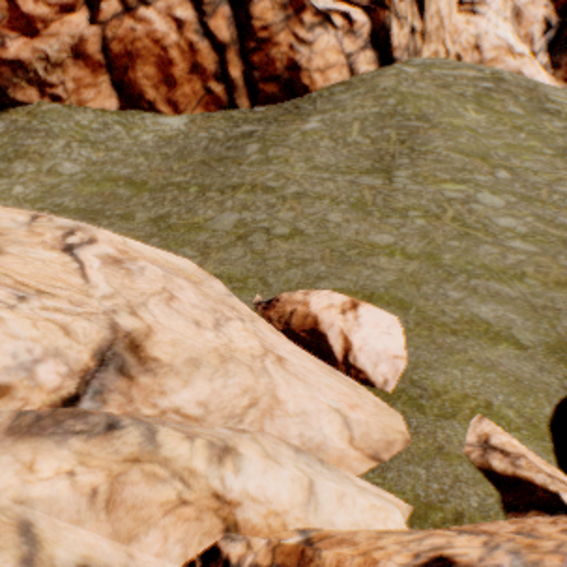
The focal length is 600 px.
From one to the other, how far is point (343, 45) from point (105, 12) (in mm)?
13131

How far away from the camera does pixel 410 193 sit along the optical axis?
21.7m

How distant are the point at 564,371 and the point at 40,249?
10862 millimetres

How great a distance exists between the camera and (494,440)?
34.4 feet

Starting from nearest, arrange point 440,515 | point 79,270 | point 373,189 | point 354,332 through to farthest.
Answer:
point 440,515, point 79,270, point 354,332, point 373,189

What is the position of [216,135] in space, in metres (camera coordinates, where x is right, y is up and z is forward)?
(-3.49, 7.24, 29.81)

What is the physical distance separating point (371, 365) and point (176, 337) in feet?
13.4

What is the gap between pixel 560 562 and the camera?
4.84 meters

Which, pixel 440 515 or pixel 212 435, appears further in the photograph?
pixel 440 515

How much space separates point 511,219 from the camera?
796 inches

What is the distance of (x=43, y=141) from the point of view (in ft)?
90.7

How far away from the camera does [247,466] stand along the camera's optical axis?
700cm

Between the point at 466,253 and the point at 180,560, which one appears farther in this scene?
the point at 466,253

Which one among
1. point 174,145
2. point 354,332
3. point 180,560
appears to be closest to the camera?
point 180,560

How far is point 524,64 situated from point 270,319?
4119cm

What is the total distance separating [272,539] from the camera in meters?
6.55

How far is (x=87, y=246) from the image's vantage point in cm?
1266

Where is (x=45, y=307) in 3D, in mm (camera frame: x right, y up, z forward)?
(-3995, -409, 9494)

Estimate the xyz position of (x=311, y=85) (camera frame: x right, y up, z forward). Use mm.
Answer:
(1251, 10865, 34539)

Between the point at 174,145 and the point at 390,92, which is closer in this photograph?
the point at 174,145

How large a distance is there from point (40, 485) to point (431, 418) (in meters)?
7.26

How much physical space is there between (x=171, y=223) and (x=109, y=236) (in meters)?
6.59

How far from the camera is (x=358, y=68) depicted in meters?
36.1
